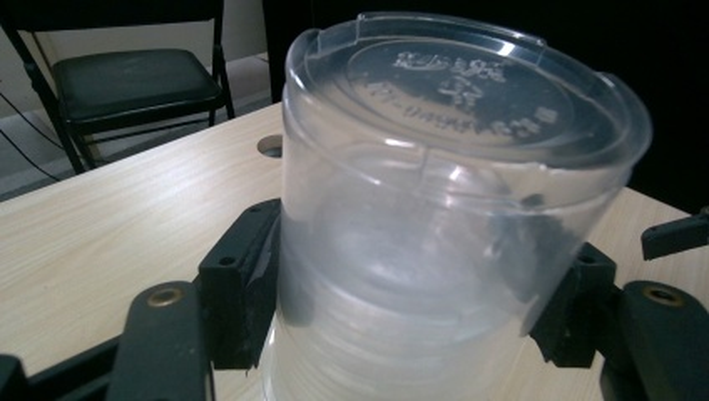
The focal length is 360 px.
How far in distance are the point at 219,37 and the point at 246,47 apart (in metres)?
0.743

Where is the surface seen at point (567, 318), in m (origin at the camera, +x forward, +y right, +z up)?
(0.075, 0.044, -0.024)

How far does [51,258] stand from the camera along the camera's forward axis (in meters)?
0.279

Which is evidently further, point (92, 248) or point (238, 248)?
point (92, 248)

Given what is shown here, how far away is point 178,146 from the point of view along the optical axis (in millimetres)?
406

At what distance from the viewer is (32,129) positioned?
119.9 centimetres

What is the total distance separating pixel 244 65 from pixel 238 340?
1.960 meters

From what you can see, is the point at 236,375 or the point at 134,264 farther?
the point at 134,264

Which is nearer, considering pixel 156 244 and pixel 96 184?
pixel 156 244

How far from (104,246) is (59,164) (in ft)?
4.393

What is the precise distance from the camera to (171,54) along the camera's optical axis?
1188 millimetres

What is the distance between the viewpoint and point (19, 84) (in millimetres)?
1142

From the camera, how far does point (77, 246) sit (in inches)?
11.39

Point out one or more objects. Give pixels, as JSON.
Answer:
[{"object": "clear container", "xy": [452, 208]}]

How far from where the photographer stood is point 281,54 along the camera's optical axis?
145.9cm

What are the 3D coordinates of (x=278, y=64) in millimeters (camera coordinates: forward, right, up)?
(1485, -313, 561)

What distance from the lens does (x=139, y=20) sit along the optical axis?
85.6 cm

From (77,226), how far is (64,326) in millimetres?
99
